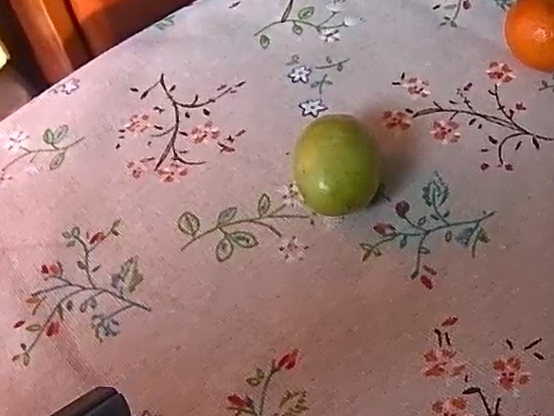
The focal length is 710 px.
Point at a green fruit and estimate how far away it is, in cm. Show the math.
Pixel: (336, 159)
Edge pixels: (336, 115), (336, 215)
Size in pixels = 215 - 115 = 100 px
Actual size ≈ 3.1 cm
Distance from the camera = focal length · actual size / size in pixels = 710 · 3.1 / 100 = 22.0 cm
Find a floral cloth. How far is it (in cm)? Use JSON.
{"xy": [357, 398], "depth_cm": 19.1}
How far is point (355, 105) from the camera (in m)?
0.26
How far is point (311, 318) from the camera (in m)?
0.21
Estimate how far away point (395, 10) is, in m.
0.28
